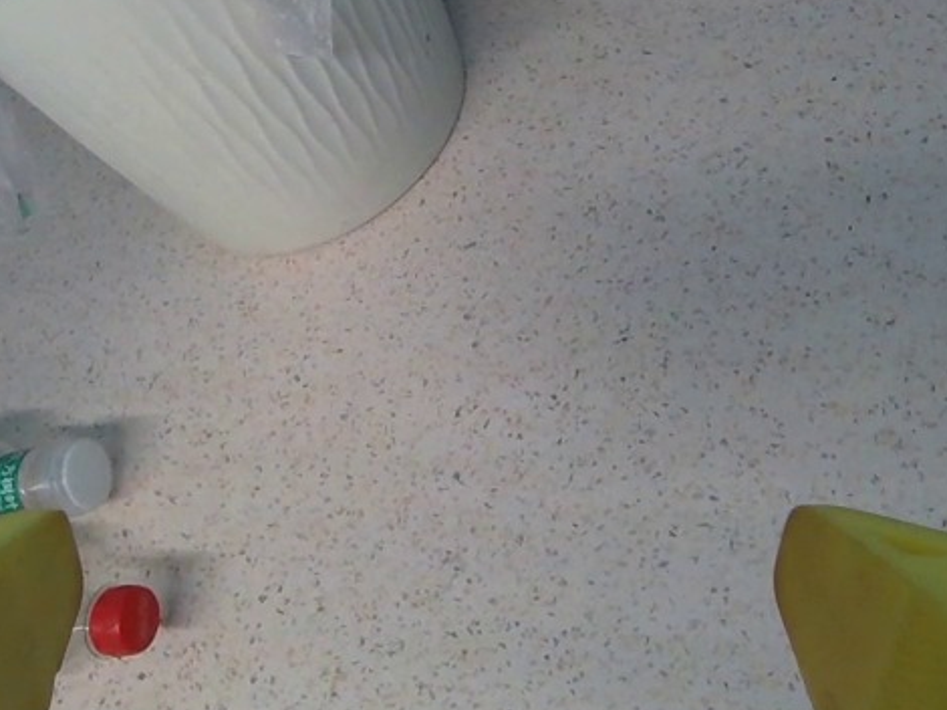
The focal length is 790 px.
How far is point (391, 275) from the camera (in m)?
0.447
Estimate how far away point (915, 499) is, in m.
0.298
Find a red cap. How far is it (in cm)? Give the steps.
Position in the image: (125, 610)
Opposite edges: (89, 621), (160, 621)
Size in the image = 160 − 89 = 71 px
Real size ≈ 3.1 cm
Distance from the camera = focal length × real size ÷ size in the image = 790 × 3.1 ÷ 71 = 34.5 cm
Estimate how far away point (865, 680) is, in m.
0.077
